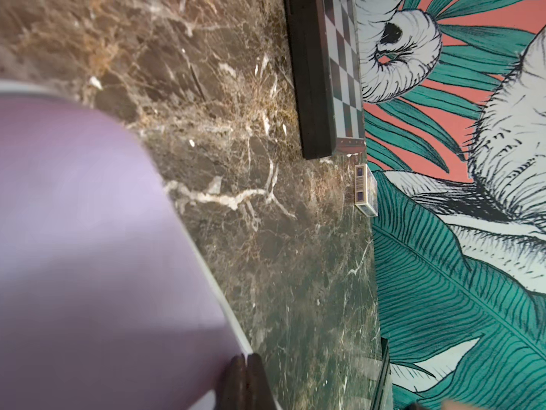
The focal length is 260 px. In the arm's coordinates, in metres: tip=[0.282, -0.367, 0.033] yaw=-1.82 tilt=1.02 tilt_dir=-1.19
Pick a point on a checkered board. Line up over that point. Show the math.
Checkered board: at (321, 21)
Where the gripper would land: (180, 343)
Error right in the picture ≈ 0.127 m
Error up in the picture ≈ 0.215 m
Picture right, in the arm's axes = (cos(yaw), sin(yaw)) = (cos(-1.82), sin(-1.82)) = (-0.247, -0.969)
Picture up, in the arm's axes = (-sin(yaw), cos(yaw)) = (0.969, -0.247)
Move = error right × picture right + error up × picture up = 0.127 × (-0.247, -0.969) + 0.215 × (0.969, -0.247) = (0.177, -0.176) m
Goal = tip + move = (0.282, -0.367) + (0.177, -0.176) = (0.459, -0.543) m
Distance to move = √(0.177² + (-0.176)²) = 0.250 m
Lined up already (within 0.02 m)? 0.250 ≥ 0.02, so no
